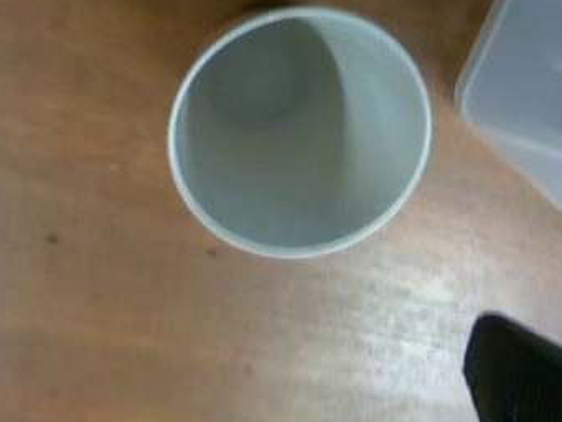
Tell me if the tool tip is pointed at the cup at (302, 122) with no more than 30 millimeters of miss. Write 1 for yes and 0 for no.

0

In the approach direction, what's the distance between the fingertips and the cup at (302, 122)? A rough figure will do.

Roughly 0.15 meters

